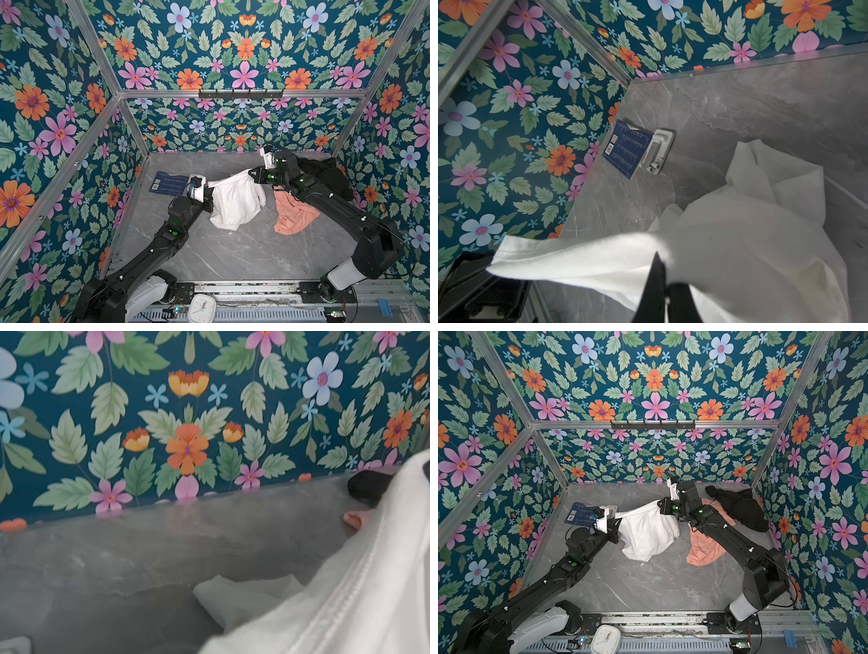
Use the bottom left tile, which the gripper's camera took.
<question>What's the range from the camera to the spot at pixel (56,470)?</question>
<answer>52.7 cm.</answer>
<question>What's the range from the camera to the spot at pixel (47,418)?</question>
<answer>48.9 cm.</answer>
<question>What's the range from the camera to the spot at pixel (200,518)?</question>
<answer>55.3 cm.</answer>
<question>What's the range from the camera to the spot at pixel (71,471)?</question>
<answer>53.3 cm.</answer>
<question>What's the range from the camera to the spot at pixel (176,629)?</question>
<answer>39.3 cm.</answer>
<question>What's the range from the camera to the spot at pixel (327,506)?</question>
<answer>60.4 cm.</answer>
